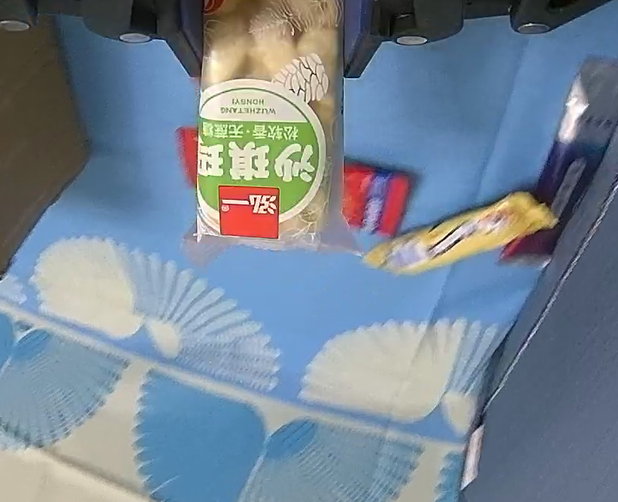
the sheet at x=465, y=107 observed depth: 11.1 inches.
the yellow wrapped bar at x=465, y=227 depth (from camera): 12.4 inches.
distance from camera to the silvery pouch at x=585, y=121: 10.4 inches.
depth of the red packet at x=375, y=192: 13.0 inches.
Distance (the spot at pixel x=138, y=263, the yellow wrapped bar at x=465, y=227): 11.4 inches.
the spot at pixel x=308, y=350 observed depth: 20.1 inches.
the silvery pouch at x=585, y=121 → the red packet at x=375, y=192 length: 5.1 inches.
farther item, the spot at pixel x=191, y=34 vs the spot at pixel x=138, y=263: The spot at pixel x=138, y=263.
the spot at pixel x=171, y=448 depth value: 20.1 inches.
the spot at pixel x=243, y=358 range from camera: 20.9 inches.
